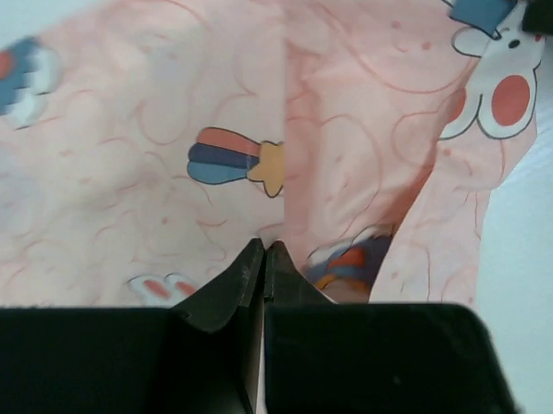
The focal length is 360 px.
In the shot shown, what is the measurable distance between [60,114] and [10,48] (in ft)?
0.127

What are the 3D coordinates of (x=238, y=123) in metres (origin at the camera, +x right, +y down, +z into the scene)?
(-0.019, -0.042, 0.183)

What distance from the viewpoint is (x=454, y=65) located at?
159 millimetres

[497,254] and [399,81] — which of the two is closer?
[399,81]

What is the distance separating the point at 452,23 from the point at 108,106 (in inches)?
6.66

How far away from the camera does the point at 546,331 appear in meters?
0.220

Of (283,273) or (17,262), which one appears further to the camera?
(17,262)

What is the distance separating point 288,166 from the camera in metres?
0.187

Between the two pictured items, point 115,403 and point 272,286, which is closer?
point 115,403

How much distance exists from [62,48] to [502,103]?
0.699ft

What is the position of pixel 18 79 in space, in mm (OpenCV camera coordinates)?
(-135, -67, 189)

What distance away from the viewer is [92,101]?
188 mm

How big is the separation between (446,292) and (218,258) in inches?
5.23

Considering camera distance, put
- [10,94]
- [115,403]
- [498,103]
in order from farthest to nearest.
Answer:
[10,94]
[498,103]
[115,403]

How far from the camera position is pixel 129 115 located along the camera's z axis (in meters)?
0.189

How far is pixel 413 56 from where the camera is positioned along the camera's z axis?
0.529 ft

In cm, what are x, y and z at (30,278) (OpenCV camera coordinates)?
(-14.7, 4.3, 21.6)

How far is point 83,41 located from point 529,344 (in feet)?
1.027

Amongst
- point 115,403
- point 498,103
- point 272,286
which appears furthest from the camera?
point 498,103

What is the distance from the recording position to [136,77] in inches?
7.15

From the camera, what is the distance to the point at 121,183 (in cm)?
20.1

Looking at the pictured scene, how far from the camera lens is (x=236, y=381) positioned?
0.063m

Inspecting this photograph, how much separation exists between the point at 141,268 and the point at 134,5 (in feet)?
0.456
